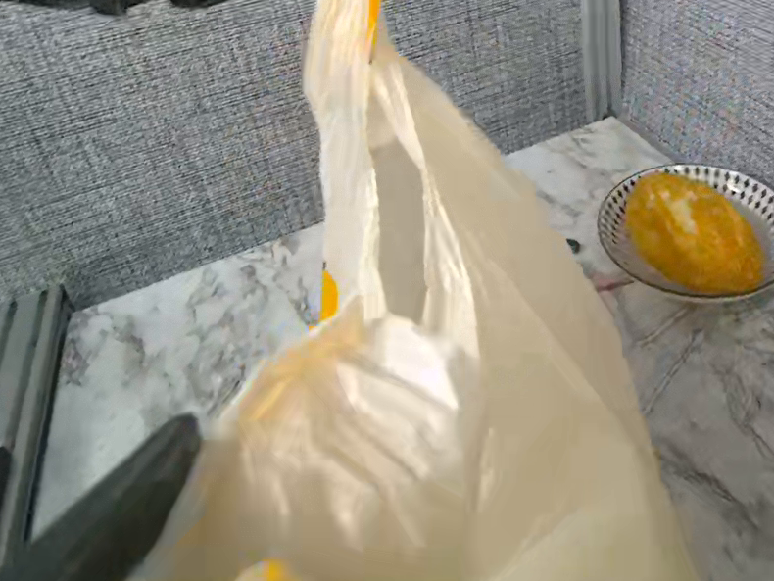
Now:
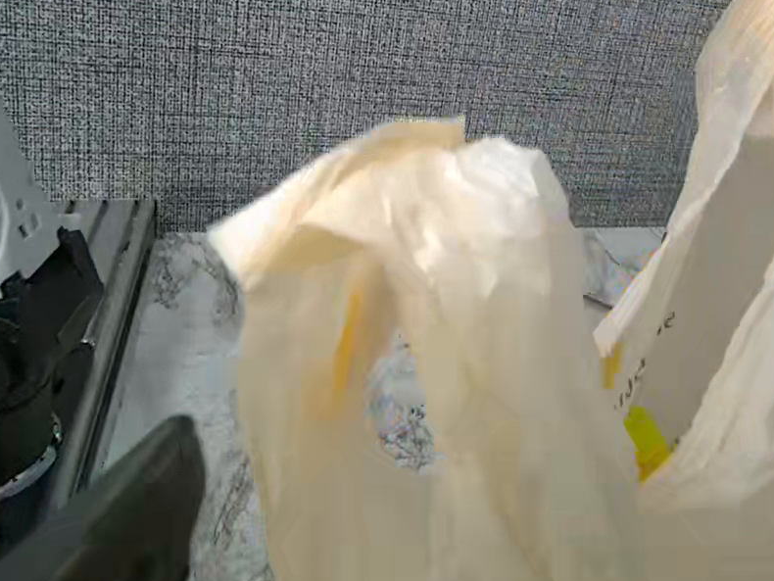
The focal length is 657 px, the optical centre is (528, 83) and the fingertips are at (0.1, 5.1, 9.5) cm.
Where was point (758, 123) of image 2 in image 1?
[377, 131]
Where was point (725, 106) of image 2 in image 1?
[340, 127]
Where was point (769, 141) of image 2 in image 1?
[392, 142]
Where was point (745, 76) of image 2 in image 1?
[346, 98]
